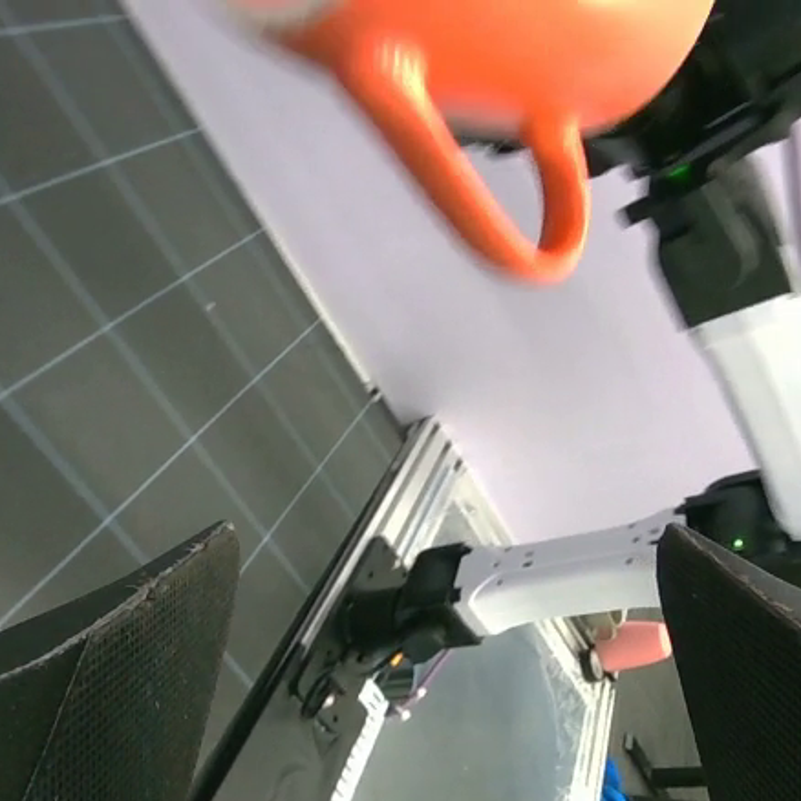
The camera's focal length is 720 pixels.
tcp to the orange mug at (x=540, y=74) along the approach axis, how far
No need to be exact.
~3 inches
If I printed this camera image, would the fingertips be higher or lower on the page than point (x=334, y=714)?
higher
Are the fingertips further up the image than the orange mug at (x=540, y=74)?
no
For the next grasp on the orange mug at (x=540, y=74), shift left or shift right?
right
